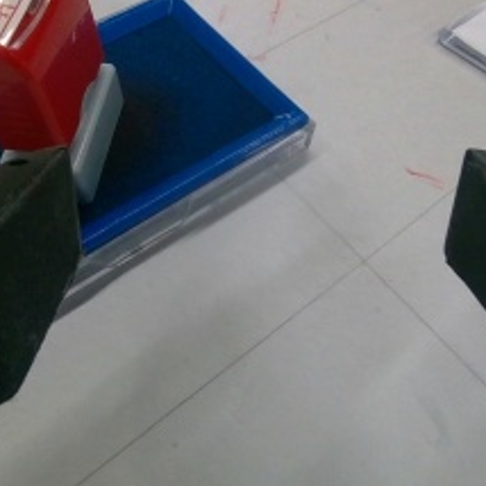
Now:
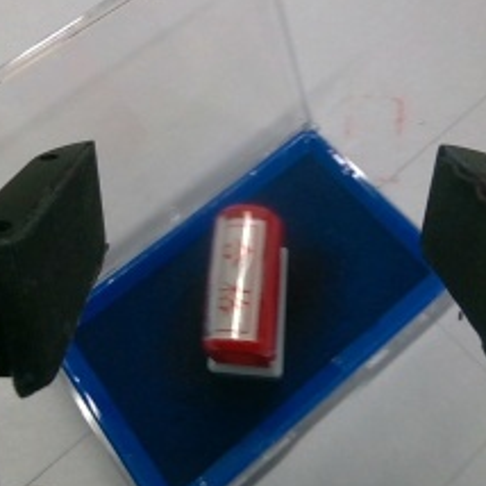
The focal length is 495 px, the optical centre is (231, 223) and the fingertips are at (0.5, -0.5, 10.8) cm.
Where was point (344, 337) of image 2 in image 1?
[170, 167]
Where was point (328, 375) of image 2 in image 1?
[143, 200]
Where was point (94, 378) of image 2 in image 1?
out of view
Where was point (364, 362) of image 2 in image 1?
[188, 193]
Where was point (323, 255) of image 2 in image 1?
[164, 97]
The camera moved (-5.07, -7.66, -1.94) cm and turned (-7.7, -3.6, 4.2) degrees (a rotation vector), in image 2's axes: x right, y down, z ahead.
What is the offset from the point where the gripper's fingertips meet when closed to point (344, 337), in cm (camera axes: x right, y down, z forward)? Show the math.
Same point in image 1: (170, 167)
Lens distortion: small
Without the rotation = (170, 167) rotated by (7.7, 3.6, -4.2) degrees = (194, 102)
Shift in y = 102 − 337 = -235 px
Pixels from centre = 102 − 223 = -121 px
Depth = (focal length × move down − pixels from centre × move ahead) / shift = (495 × (-7.66) − (-121) × (-1.94)) / (-235) = (-3791.7 − 234.74) / (-235) = -4026.44 / (-235) = 17.1 cm
Right of the camera = (x − centre x) × depth / focal length = (344 − 231) × 17.1 / 495 = 3.9 cm
Down from the camera = (y − centre y) × depth / focal length = (337 − 223) × 17.1 / 495 = 3.9 cm
From the fingertips = (right, down, depth) − fingertips = (3.9, 3.9, 17.1) − (0.5, -0.5, 10.8) = (3.4, 4.4, 6.3) cm
If I closed now, would that point be between the fingertips? no
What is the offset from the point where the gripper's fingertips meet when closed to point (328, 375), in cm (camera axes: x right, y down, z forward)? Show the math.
Same point in image 1: (143, 200)
Lens distortion: small
Without the rotation = (143, 200) rotated by (7.7, 3.6, -4.2) degrees = (170, 139)
Shift in y = 139 − 375 = -236 px
Pixels from centre = 139 − 223 = -84 px
Depth = (focal length × move down − pixels from centre × move ahead) / shift = (495 × (-7.66) − (-84) × (-1.94)) / (-236) = (-3791.7 − 162.96) / (-236) = -3954.66 / (-236) = 16.8 cm
Right of the camera = (x − centre x) × depth / focal length = (328 − 231) × 16.8 / 495 = 3.3 cm
Down from the camera = (y − centre y) × depth / focal length = (375 − 223) × 16.8 / 495 = 5.2 cm
From the fingertips = (right, down, depth) − fingertips = (3.3, 5.2, 16.8) − (0.5, -0.5, 10.8) = (2.8, 5.7, 6.0) cm
If I closed now, would that point be between the fingertips? no
